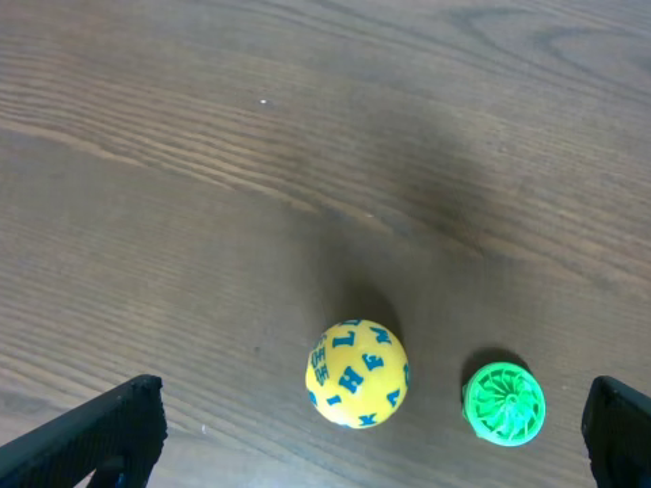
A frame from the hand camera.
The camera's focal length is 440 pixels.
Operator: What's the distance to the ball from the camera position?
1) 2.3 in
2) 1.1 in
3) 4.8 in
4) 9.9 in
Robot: 4) 9.9 in
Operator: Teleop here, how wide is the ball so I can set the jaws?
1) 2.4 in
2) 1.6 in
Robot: 1) 2.4 in
